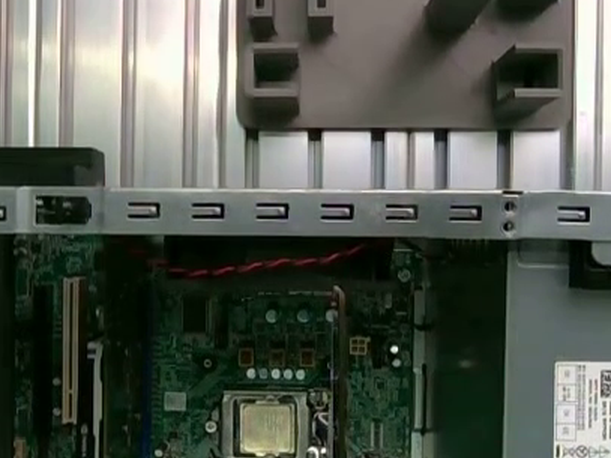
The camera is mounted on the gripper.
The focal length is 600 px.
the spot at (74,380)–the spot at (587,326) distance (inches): 11
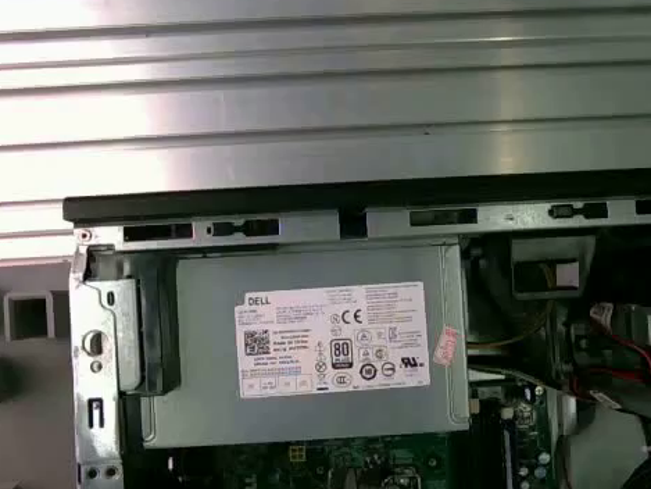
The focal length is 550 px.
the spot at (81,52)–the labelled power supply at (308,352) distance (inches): 12
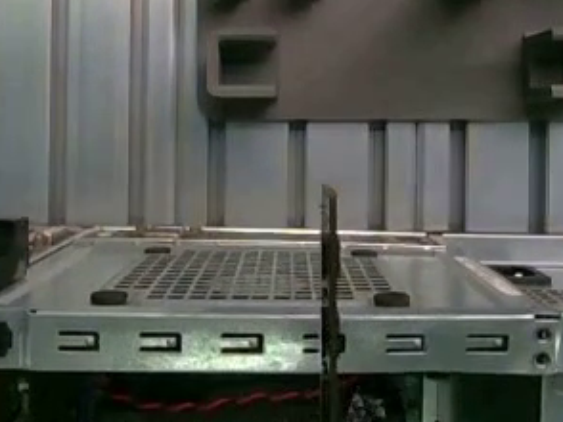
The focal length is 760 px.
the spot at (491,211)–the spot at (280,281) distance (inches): 6
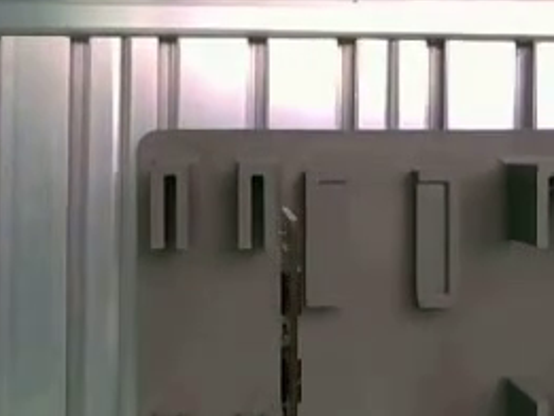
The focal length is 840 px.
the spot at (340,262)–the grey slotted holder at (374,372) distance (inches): 2
